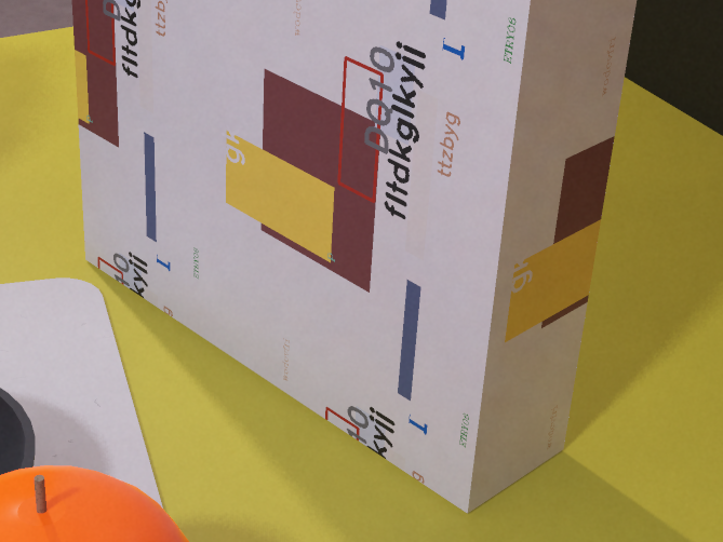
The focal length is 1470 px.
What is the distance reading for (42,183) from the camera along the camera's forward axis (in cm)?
65.8

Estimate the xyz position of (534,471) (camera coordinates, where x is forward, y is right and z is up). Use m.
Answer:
(0.503, 0.059, -0.069)

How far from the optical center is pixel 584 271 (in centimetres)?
47.0

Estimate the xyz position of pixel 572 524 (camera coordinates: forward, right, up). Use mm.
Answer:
(481, 69, -83)

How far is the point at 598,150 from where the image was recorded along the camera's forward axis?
0.445 metres

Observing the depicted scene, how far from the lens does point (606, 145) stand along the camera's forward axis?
44.8 cm

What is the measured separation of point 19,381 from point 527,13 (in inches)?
9.52

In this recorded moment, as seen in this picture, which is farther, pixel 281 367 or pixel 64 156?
pixel 64 156

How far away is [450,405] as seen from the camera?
46.9 centimetres

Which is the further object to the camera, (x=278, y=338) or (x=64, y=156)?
(x=64, y=156)

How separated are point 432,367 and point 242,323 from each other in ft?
0.315

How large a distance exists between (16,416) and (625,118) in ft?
1.305

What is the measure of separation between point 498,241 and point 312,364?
0.112 m

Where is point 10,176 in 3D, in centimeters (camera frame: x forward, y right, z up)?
(66.1, -15.8, 4.2)

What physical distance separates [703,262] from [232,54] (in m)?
0.247

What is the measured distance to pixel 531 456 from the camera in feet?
1.631

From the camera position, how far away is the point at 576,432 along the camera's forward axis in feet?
1.716

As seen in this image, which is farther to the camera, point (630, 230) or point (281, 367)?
point (630, 230)

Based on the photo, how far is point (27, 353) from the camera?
1.781ft

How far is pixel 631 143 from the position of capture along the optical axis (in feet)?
2.380

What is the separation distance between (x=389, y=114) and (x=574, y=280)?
0.082 metres
